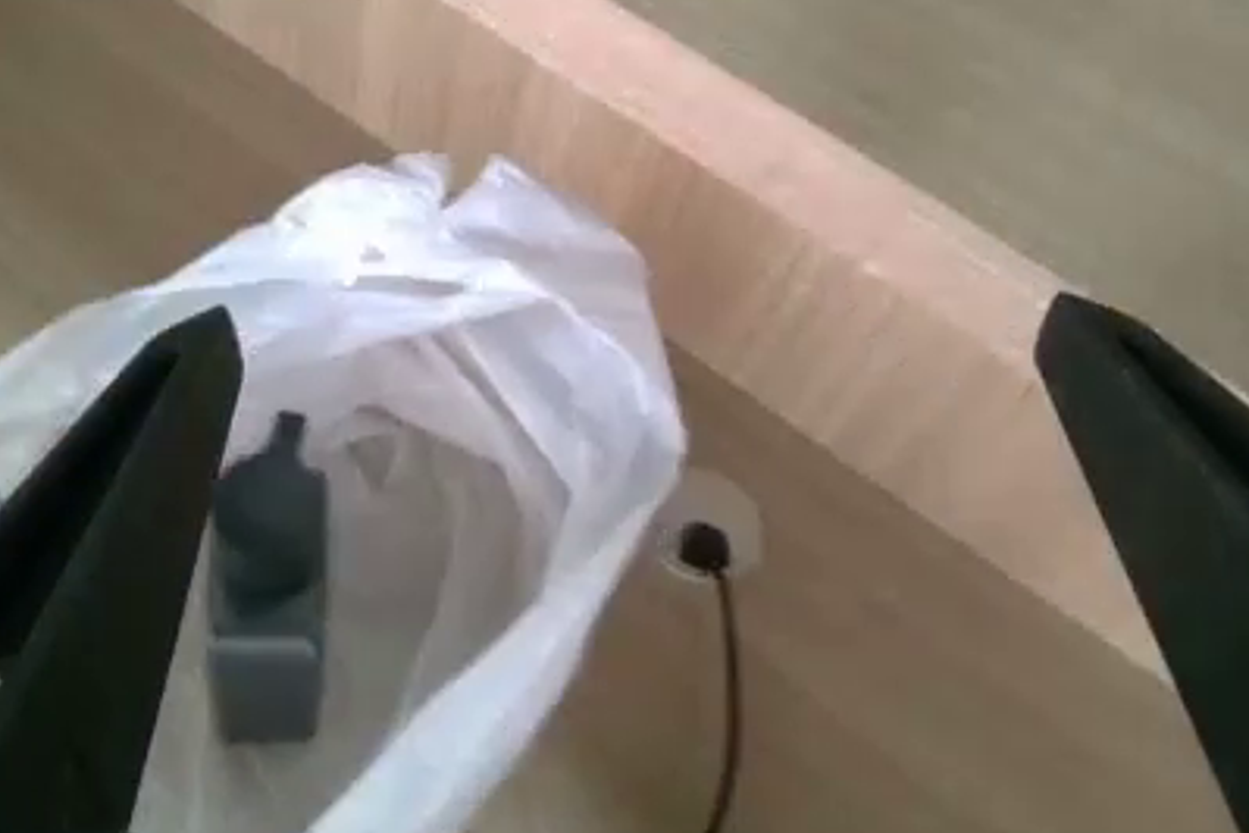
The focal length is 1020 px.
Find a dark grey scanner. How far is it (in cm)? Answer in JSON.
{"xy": [267, 502], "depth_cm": 29.4}
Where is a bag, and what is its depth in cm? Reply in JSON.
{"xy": [449, 333], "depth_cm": 37.2}
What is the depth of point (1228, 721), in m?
0.087
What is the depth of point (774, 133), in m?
0.217
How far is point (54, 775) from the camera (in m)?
0.075
